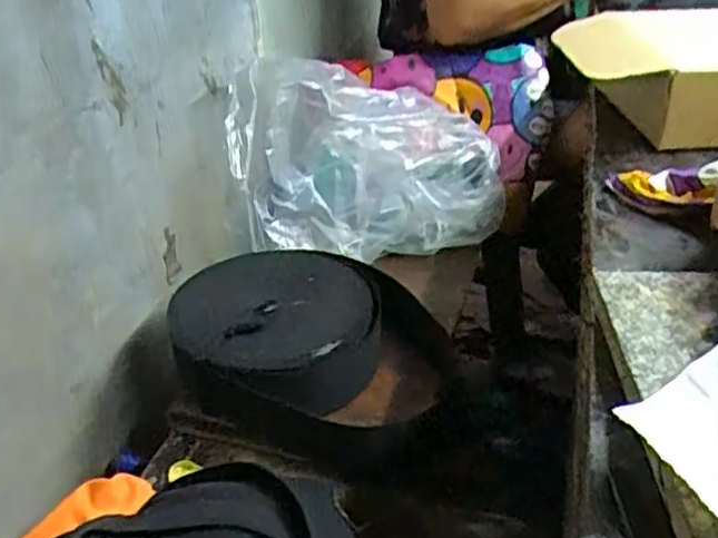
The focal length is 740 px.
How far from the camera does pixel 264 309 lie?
757 mm

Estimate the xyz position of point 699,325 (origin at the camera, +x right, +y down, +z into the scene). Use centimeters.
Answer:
(19.1, 3.2, 41.2)

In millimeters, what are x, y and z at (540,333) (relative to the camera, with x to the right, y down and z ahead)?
(392, 139, 1590)

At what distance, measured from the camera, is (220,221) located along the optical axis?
0.893 metres

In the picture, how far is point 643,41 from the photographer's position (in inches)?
35.17

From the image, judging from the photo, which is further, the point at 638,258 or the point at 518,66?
the point at 518,66

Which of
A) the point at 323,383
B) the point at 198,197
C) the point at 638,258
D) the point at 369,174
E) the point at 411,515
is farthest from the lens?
the point at 411,515

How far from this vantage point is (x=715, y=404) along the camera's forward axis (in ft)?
1.142

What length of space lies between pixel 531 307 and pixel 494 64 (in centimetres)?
60.0

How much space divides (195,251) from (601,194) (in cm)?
51.9

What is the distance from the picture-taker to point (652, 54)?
91.2 centimetres

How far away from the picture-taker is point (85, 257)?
31.41 inches

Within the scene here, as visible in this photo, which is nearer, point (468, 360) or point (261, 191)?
point (261, 191)

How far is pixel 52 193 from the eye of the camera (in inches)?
26.89

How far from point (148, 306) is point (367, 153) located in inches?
13.56

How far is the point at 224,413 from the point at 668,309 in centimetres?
45.0

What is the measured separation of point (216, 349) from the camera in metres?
0.705

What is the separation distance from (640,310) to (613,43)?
0.537 meters

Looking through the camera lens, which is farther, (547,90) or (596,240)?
(547,90)

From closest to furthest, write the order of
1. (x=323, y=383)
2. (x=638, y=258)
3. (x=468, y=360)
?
(x=638, y=258) < (x=323, y=383) < (x=468, y=360)

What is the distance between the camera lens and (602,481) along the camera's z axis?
13.66 inches

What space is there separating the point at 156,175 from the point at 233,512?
0.440 m

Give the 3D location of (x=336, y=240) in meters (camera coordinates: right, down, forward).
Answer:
(-0.029, -0.037, 0.961)
